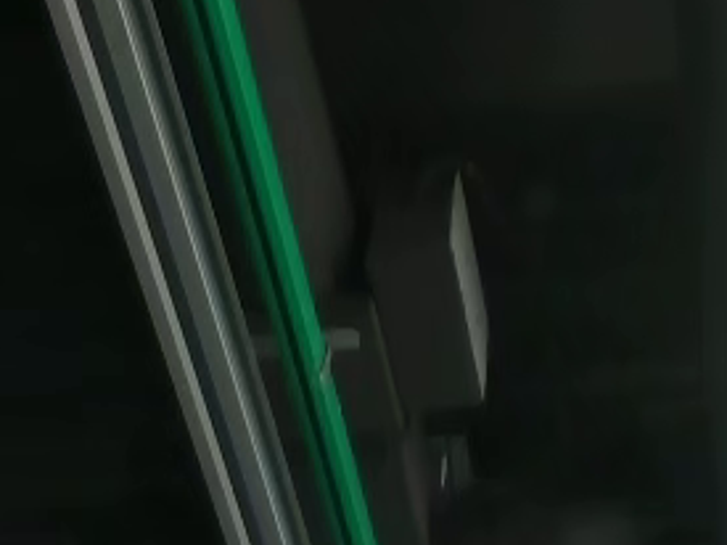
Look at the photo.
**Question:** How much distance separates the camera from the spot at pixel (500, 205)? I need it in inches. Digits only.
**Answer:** 110.5

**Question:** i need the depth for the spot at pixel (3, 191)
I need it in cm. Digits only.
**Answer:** 277.8

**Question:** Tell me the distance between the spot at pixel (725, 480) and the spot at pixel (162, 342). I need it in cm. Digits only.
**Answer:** 103.7

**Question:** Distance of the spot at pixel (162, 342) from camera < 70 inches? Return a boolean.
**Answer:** False

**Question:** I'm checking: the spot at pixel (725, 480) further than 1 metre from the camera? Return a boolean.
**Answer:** True

